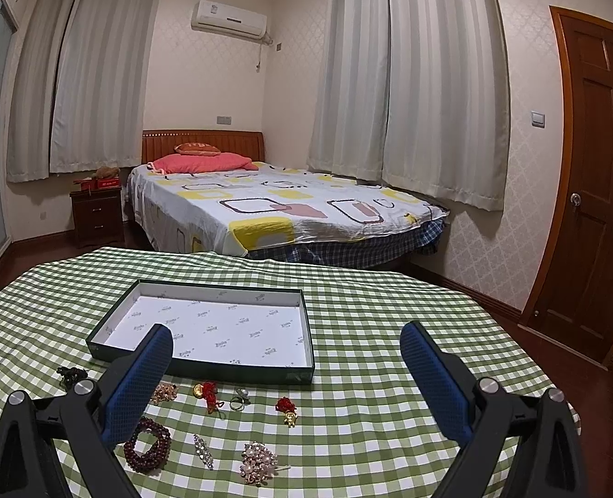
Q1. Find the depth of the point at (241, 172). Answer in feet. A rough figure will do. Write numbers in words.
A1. seven feet

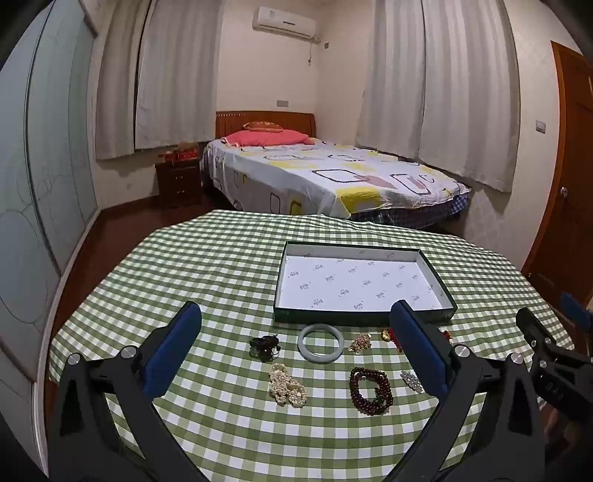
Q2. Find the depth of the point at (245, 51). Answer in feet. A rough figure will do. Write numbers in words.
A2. six feet

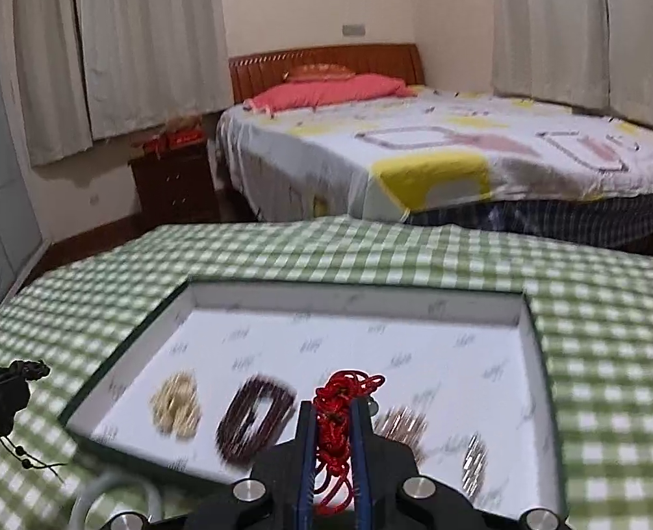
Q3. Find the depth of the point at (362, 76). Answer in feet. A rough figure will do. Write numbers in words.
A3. seven feet

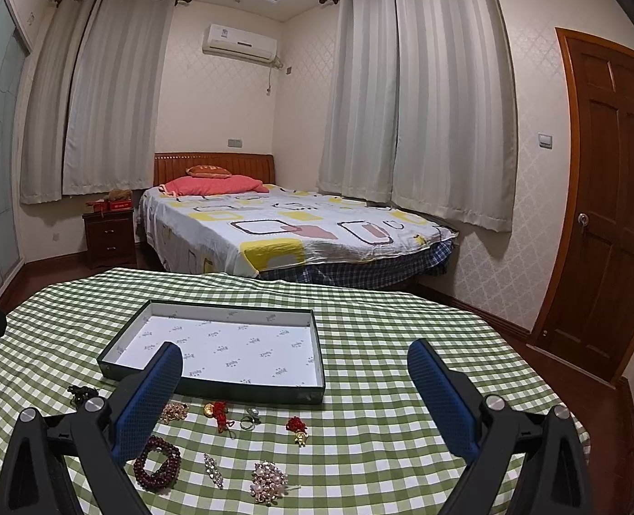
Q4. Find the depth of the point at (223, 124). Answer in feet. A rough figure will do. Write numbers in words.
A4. nine feet

